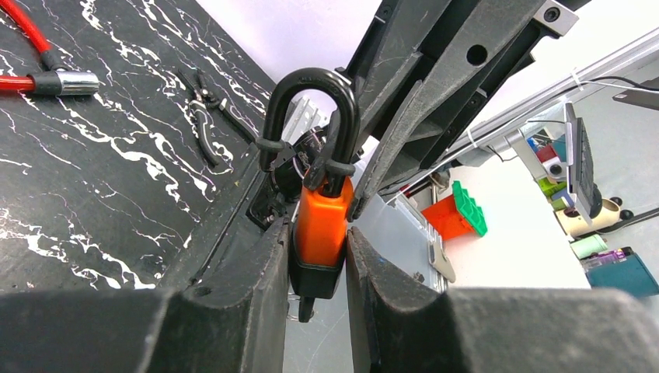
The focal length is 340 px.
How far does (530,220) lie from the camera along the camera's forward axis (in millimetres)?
2603

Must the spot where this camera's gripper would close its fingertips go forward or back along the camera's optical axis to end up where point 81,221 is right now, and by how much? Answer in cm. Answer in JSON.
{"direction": "forward", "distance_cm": 16.7}

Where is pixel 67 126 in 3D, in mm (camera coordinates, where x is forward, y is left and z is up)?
(347, 268, 66)

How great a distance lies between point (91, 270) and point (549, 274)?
2649mm

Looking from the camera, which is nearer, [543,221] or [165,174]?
[165,174]

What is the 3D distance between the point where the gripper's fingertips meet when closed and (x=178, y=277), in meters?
0.278

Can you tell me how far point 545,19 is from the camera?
14.7 cm

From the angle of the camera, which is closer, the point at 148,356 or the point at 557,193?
the point at 148,356

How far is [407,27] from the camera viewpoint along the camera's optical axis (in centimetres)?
13.3

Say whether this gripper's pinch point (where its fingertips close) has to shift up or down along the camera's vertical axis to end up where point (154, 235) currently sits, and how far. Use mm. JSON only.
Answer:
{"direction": "down", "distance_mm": 32}

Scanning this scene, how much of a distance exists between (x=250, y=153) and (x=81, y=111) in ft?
0.775

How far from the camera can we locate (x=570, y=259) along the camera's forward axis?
222.7cm

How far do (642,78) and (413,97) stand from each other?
0.751 metres

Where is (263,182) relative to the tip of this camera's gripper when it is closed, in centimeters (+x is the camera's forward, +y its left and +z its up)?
(38.2, 9.3, 3.0)

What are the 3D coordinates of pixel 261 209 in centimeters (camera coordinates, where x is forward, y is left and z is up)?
(49.9, 9.2, -2.9)

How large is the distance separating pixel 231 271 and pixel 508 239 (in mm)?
2957

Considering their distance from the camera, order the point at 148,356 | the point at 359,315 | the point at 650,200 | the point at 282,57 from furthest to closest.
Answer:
the point at 650,200, the point at 282,57, the point at 359,315, the point at 148,356

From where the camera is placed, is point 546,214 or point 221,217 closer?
point 221,217

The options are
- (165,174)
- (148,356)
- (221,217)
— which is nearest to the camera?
(148,356)

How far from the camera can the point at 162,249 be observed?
363mm

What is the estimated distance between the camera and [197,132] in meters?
0.479

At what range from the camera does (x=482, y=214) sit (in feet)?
9.626

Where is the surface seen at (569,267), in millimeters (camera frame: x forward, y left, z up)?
(2188, -1620, -514)

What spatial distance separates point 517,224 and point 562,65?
237.9cm

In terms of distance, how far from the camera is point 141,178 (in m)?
0.382

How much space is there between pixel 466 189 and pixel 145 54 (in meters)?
3.004

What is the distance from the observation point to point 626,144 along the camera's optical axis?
2.643 metres
